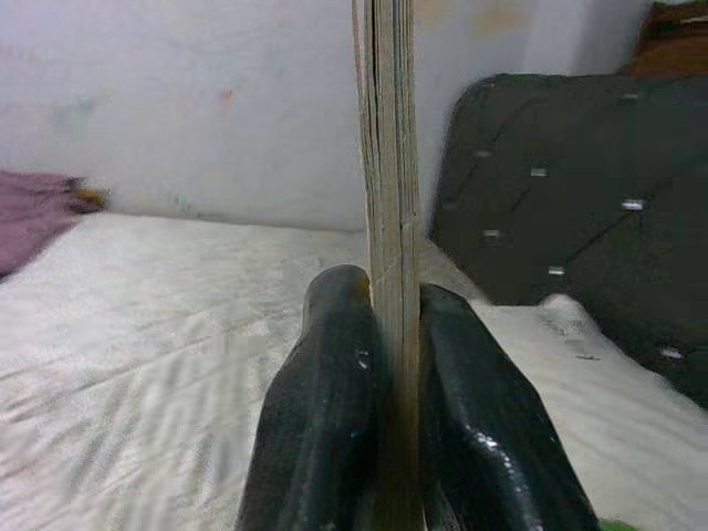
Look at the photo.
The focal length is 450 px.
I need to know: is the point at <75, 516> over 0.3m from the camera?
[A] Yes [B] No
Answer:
[A] Yes
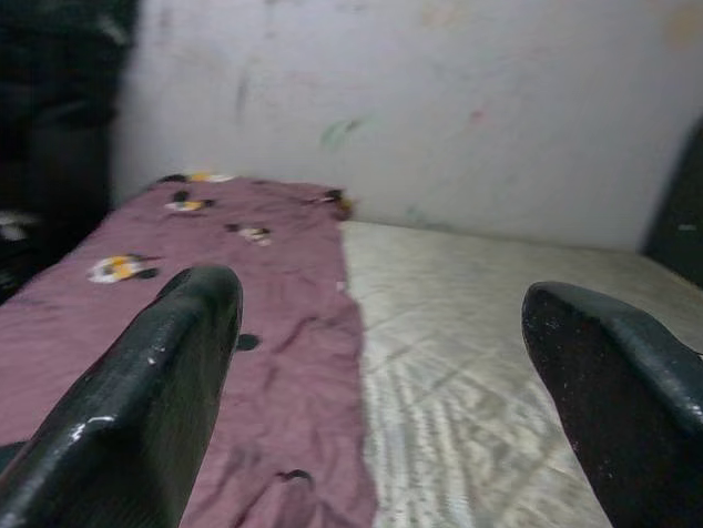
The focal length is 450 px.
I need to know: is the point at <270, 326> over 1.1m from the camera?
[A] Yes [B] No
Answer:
[B] No
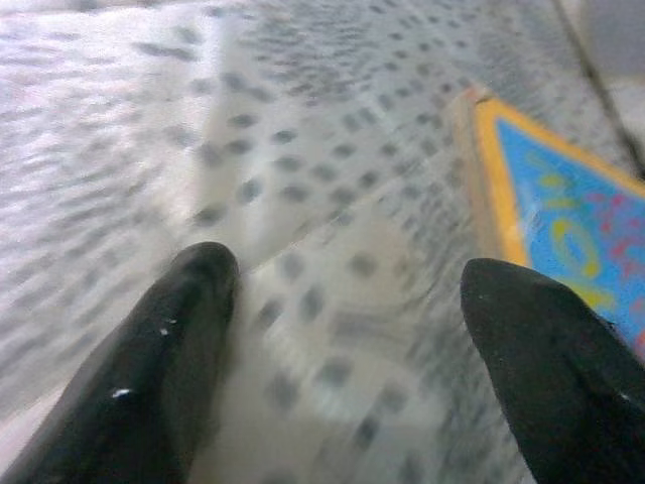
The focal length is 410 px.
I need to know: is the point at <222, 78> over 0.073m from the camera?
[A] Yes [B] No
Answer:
[A] Yes
